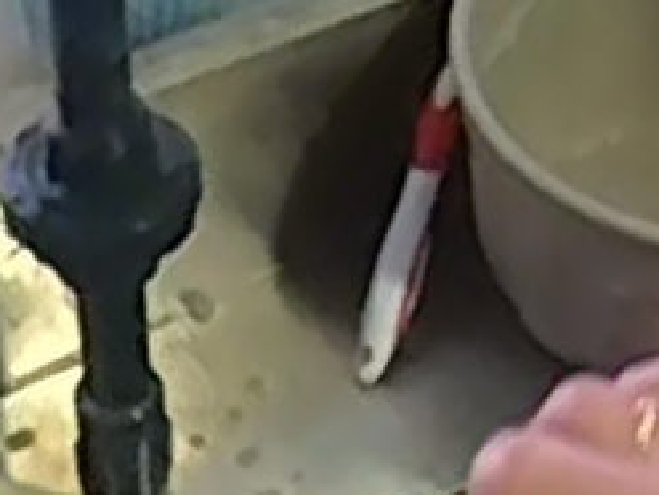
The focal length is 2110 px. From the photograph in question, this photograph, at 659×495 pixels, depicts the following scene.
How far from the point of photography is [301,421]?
70.5 centimetres

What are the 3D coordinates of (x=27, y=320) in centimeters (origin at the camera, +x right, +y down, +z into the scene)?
(-9.8, 2.4, 70.4)

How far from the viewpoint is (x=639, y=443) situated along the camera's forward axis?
0.393 m

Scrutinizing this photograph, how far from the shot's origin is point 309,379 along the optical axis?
71.9 cm

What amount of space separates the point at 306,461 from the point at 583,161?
147mm

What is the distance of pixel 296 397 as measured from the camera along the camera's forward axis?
710mm

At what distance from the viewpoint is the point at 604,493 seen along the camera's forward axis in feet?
1.240

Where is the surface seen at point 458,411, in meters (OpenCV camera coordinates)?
(0.043, 0.054, 0.705)

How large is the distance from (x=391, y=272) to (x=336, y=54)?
74 millimetres

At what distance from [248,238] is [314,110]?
62 mm

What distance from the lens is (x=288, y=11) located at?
0.683 metres

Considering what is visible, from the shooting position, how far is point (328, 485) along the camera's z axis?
697 mm

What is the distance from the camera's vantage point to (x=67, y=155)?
0.555 meters

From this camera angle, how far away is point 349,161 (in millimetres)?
736

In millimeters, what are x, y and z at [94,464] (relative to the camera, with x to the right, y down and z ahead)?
(-70, 65, 645)
